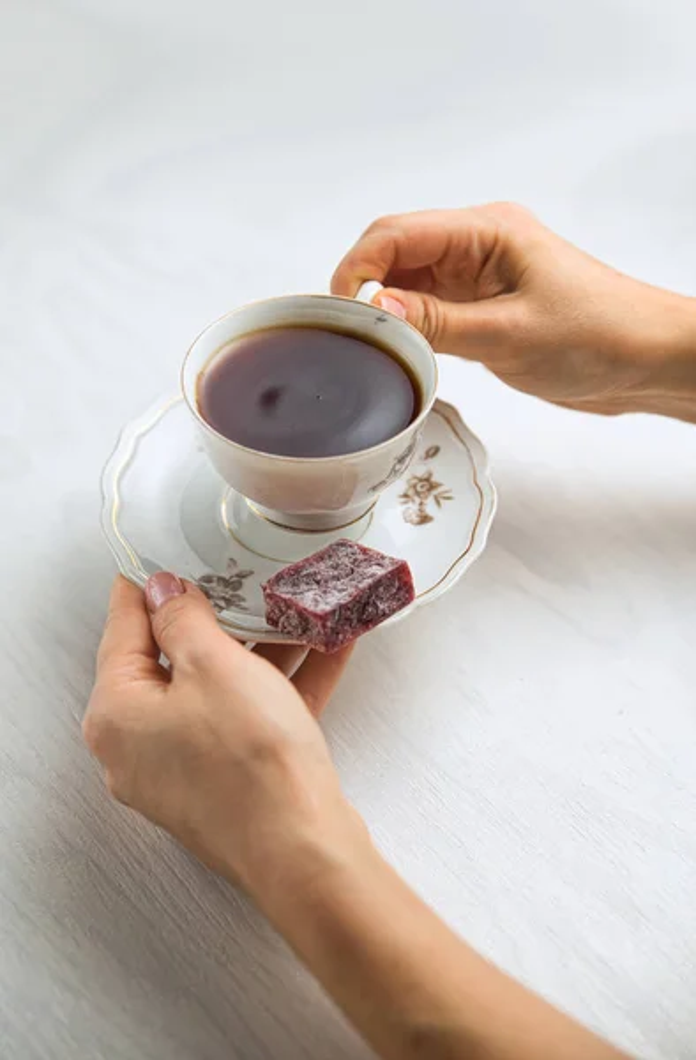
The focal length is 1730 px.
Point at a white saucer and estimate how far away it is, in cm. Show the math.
Position in the image: (255, 548)
Endpoints: (103, 516), (491, 516)
Size in pixels = 491 − 103 = 388 px
True size ≈ 14.0 cm
Depth = focal length × true size ÷ size in pixels = 1730 × 14.0 ÷ 388 = 62.4 cm
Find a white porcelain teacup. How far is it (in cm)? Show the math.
Position in the image: (327, 474)
Endpoints: (301, 529), (327, 295)
Size in pixels = √((327 − 301)² + (529 − 295)²) = 235 px
True size ≈ 8.1 cm
Depth = focal length × true size ÷ size in pixels = 1730 × 8.1 ÷ 235 = 59.6 cm
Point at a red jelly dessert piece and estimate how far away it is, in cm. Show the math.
Position in the image: (336, 594)
Endpoints: (265, 613), (410, 575)
Size in pixels = √((410 − 265)² + (613 − 575)²) = 150 px
True size ≈ 5.0 cm
Depth = focal length × true size ÷ size in pixels = 1730 × 5.0 ÷ 150 = 57.7 cm
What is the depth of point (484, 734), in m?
0.60
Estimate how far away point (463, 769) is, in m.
0.59
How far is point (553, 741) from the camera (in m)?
0.60
